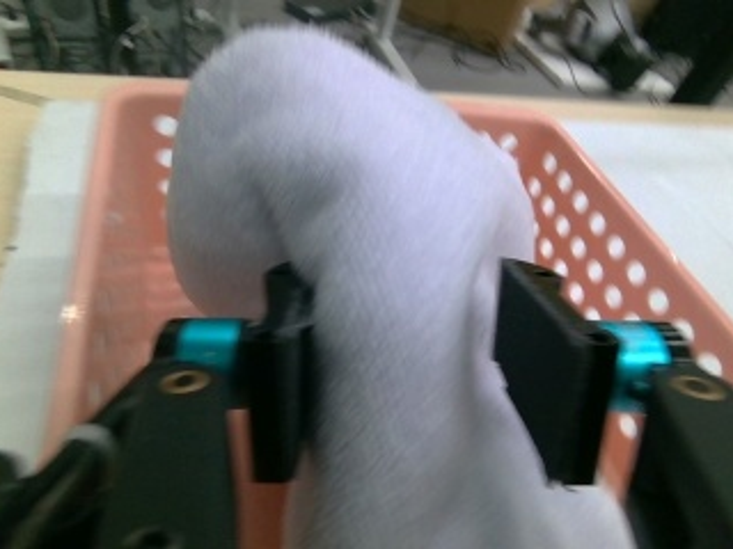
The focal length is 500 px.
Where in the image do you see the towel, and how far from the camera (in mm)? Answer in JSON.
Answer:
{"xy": [356, 195], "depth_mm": 87}

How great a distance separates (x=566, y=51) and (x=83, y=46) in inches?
81.20

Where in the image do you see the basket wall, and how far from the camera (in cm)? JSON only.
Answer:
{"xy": [619, 250], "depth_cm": 21.9}

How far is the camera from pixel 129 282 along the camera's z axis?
7.36 inches

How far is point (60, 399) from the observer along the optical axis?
0.109 meters

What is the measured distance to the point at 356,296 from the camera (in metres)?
0.083

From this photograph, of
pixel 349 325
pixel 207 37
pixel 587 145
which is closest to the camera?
pixel 349 325

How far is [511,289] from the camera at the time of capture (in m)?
0.091

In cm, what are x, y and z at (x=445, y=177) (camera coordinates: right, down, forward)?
(1.5, -1.8, 9.3)

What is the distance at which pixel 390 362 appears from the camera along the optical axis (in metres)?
0.082

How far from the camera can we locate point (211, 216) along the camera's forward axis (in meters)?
0.104

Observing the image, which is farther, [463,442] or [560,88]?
[560,88]

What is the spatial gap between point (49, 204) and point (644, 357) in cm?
29.0

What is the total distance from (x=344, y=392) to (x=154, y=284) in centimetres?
17.9

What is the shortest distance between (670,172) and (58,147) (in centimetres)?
47.2

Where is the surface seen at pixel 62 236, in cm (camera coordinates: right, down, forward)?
(-15.6, -1.9, 25.2)

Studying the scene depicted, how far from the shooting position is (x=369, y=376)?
82mm

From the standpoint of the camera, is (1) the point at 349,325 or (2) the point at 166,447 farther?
(1) the point at 349,325

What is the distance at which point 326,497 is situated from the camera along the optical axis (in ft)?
0.273
